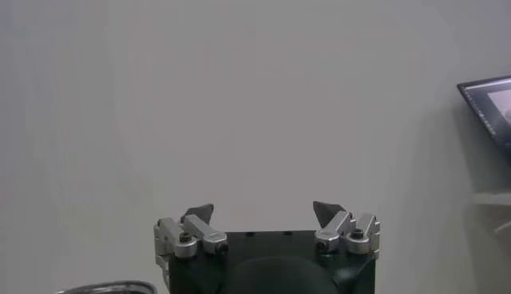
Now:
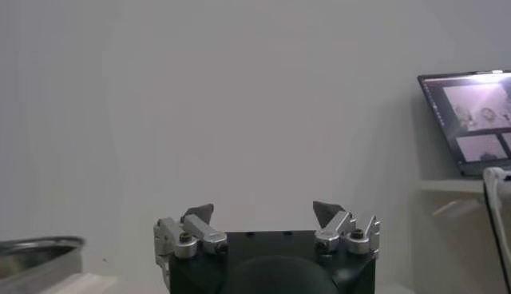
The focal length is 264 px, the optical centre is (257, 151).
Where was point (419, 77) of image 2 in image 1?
[459, 86]
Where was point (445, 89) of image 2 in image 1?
[490, 95]
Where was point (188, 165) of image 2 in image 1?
[230, 195]
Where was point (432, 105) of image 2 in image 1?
[478, 113]
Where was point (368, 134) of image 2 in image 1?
[410, 149]
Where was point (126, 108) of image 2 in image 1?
[168, 144]
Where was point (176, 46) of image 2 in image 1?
[210, 80]
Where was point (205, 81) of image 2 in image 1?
[240, 110]
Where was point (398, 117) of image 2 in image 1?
[441, 128]
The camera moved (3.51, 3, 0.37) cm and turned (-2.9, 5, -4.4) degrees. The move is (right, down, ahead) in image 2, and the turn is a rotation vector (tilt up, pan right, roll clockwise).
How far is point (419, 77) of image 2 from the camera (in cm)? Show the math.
Match in image 1: (459, 86)
Lens distortion: small
Without the rotation = (459, 86) rotated by (2.9, -5, 4.4) degrees = (431, 90)
Disparity in y = 90 - 77 = 13 px
Pixels from centre = 90 - 151 = -61 px
Depth = (focal length · move down - pixels from centre · move ahead) / disparity = (264 · 3 - (-61) · 0.37) / 13 = (792 - (-22.57)) / 13 = 814.57 / 13 = 62.7 cm
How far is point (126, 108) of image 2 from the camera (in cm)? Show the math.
Match in image 1: (168, 144)
Lens distortion: small
Without the rotation = (168, 144) rotated by (2.9, -5, 4.4) degrees = (143, 122)
Disparity in x = 143 - 126 = 17 px
Pixels from centre = 143 - 257 = -114 px
Depth = (focal length · move right - pixels from centre · move ahead) / disparity = (264 · 3.51 - (-114) · 0.37) / 17 = (926.64 - (-42.18)) / 17 = 968.82 / 17 = 57.0 cm
